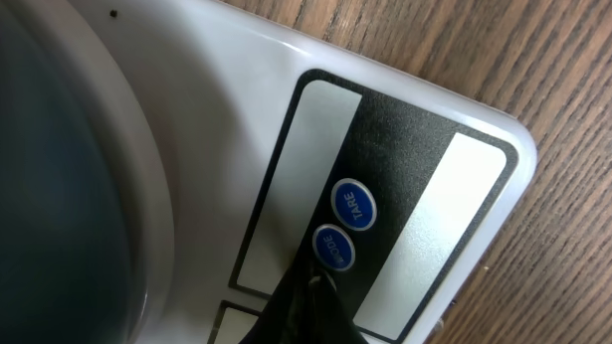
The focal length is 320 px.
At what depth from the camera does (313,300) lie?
74 millimetres

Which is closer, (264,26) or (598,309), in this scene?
(264,26)

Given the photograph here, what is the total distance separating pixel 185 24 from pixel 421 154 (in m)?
0.065

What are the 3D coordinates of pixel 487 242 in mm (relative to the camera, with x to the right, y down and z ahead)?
(48, 19, 84)

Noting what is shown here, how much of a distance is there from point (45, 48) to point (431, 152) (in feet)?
0.279

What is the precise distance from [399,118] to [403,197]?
0.020m

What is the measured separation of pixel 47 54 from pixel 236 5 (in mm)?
49

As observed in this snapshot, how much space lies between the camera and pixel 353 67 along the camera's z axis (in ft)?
0.242

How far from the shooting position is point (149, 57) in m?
0.081

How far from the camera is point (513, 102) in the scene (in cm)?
8.5

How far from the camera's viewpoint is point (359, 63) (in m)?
0.074

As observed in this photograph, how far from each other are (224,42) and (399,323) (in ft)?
0.300

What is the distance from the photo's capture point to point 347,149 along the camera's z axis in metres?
0.079

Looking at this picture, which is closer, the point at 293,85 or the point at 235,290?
the point at 293,85

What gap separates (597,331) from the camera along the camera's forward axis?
98 mm

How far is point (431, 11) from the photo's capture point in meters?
0.083

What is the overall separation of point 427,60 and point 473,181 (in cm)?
3.4

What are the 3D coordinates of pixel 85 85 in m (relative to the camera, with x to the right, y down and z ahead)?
(-0.045, -0.018, 0.066)

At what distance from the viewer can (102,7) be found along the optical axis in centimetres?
7.9

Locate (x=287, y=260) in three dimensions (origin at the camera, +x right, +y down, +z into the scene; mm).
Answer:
(-5, 25, 92)

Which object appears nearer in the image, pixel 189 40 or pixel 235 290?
pixel 189 40
